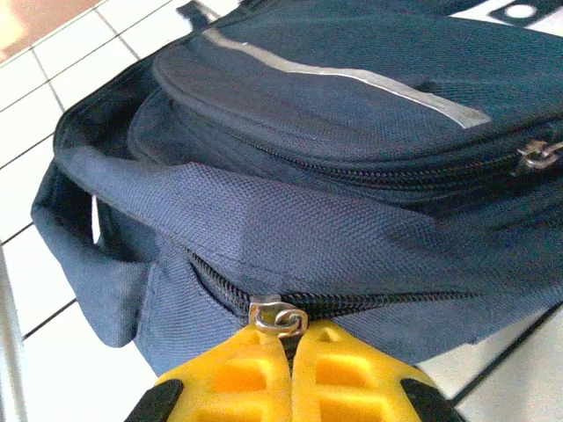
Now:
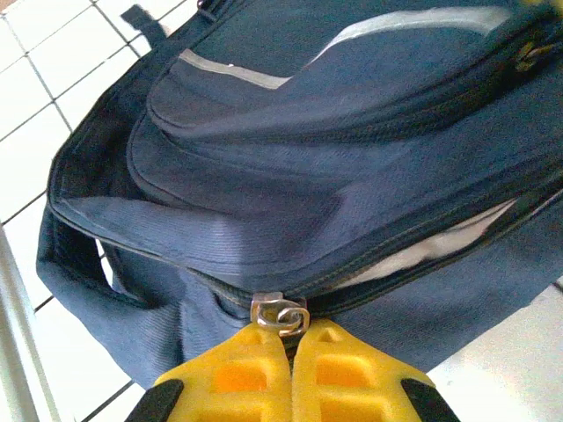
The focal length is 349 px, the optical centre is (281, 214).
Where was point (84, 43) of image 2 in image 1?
[105, 70]
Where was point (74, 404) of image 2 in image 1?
out of view
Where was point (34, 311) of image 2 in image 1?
[24, 339]
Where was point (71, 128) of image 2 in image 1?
hidden
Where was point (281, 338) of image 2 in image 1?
moved
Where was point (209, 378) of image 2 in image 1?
on the gripper
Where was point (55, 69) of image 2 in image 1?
[74, 94]
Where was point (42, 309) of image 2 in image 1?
[32, 337]
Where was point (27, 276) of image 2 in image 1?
[21, 299]
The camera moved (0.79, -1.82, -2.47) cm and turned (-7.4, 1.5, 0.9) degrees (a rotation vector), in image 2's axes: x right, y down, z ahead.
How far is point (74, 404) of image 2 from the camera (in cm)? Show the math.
Same point in image 1: out of view, so can't triangulate
Depth ≈ 24.3 cm
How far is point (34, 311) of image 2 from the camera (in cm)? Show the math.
Same point in image 1: (24, 339)
Lens distortion: small
Without the rotation = (24, 339) rotated by (7.4, -1.5, -0.9) degrees = (21, 296)
Parallax in y = 296 - 311 = -15 px
Pixels from centre = 296 - 214 = 82 px
Depth = (focal length × move down - pixels from centre × move ahead) / parallax = (349 × (-1.82) - 82 × (-2.47)) / (-15) = (-635.18 - (-202.54)) / (-15) = -432.64 / (-15) = 28.8 cm
